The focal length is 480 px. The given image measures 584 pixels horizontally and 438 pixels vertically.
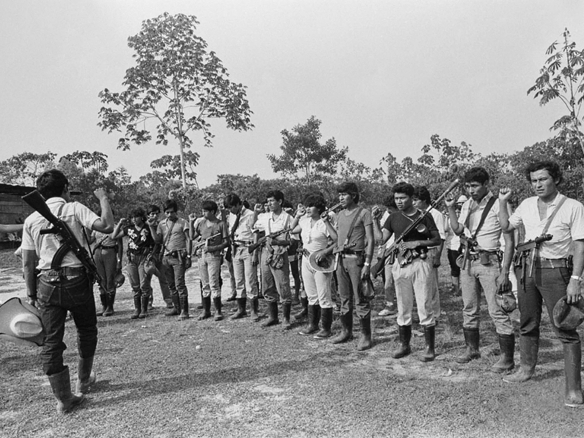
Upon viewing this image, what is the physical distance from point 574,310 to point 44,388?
492 centimetres

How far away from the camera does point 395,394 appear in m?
4.25

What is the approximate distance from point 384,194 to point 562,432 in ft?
80.2

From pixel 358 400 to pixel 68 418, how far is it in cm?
246

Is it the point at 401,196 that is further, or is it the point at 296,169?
the point at 296,169

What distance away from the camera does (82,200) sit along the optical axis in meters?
21.7

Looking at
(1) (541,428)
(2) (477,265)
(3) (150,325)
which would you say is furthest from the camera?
(3) (150,325)

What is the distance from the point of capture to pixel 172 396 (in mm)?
4380

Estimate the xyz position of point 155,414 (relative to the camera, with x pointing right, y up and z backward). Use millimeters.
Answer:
(-1143, -1641, -3992)

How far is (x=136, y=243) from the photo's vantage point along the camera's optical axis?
8073 mm

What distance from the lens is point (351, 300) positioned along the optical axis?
6.07 m

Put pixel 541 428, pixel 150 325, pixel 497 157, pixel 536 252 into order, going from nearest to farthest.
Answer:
1. pixel 541 428
2. pixel 536 252
3. pixel 150 325
4. pixel 497 157

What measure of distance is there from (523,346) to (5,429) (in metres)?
4.54

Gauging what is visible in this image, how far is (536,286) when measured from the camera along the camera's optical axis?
13.6 ft

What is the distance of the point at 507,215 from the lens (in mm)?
4563

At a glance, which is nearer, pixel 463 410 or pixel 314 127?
pixel 463 410

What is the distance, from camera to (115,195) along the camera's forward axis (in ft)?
75.1

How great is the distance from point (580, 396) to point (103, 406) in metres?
4.03

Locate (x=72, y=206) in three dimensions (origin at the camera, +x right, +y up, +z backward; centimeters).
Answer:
(-200, 11, -433)

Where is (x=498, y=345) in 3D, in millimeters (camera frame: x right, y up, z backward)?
(2413, -1478, -5552)

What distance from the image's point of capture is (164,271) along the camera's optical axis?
27.1 ft

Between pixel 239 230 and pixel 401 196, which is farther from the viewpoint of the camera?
pixel 239 230

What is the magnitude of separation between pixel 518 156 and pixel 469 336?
603 inches
